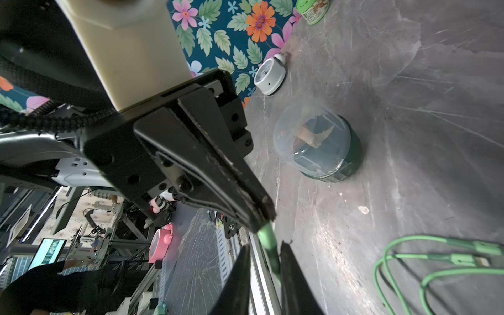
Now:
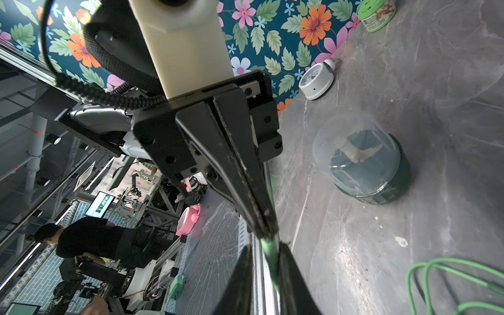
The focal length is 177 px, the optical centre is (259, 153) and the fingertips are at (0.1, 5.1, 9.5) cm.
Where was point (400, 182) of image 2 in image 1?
[354, 157]
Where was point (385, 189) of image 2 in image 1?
[343, 166]
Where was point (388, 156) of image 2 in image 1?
[340, 135]
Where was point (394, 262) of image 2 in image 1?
[360, 229]
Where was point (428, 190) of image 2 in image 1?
[378, 159]
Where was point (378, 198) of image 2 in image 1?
[339, 175]
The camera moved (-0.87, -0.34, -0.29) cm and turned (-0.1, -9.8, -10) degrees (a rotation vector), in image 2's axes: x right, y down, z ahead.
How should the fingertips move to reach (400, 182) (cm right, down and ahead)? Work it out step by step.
Match in image 1: (354, 157)
Lens distortion: small
With the camera's turn undone = (354, 157) rotated by (0.1, 9.8, 10) degrees = (395, 178)
Parallax in x = 395 − 400 = -5 px, too small to triangulate
Estimated depth ≈ 20.6 cm
Right of the camera ≈ 16.3 cm
Down from the camera ≈ 3.2 cm
From the fingertips = (right, down, depth) − fingertips = (16.3, 3.2, 20.6) − (0.1, 5.1, 9.5) = (16.2, -1.9, 11.1) cm
Between the fingers? no
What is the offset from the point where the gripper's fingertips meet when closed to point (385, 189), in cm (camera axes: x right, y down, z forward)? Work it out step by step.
Match in image 1: (343, 166)
Lens distortion: small
With the camera's turn undone = (343, 166) rotated by (0.1, 9.8, 10) degrees = (380, 186)
Parallax in x = 380 − 385 = -5 px, too small to triangulate
Estimated depth ≈ 20.1 cm
Right of the camera ≈ 14.3 cm
Down from the camera ≈ 3.9 cm
From the fingertips = (right, down, depth) − fingertips = (14.3, 3.9, 20.1) − (0.1, 5.1, 9.5) = (14.2, -1.2, 10.6) cm
Between the fingers? no
